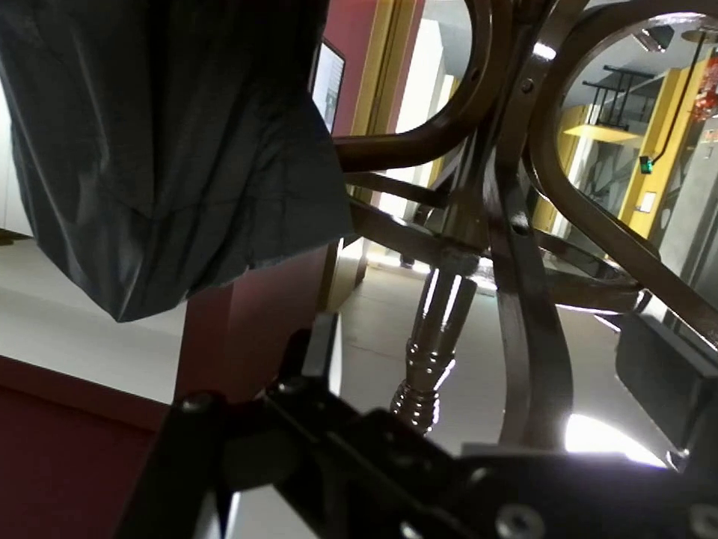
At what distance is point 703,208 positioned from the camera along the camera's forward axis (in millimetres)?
3936

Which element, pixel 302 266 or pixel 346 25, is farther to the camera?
pixel 302 266

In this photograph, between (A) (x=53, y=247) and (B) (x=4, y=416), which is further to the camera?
(B) (x=4, y=416)

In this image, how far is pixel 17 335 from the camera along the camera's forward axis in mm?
2278

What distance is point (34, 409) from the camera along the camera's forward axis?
81.33 inches

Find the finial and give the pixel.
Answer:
[424,370]

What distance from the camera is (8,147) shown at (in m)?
2.287

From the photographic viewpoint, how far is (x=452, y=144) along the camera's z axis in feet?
1.189

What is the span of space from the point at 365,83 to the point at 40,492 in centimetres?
280.4

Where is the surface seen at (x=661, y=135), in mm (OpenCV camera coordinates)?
(3083, -1360, 5091)

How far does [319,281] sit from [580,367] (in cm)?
224.2

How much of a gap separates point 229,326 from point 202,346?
0.433 feet

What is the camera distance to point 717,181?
12.678 feet

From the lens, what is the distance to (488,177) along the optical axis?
32.5cm

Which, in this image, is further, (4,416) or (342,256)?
(342,256)

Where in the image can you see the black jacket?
(177,150)

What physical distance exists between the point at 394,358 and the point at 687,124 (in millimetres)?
3520

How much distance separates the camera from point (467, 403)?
2.969 meters

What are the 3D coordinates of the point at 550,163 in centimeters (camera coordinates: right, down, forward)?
(13.5, -7.4, 35.5)
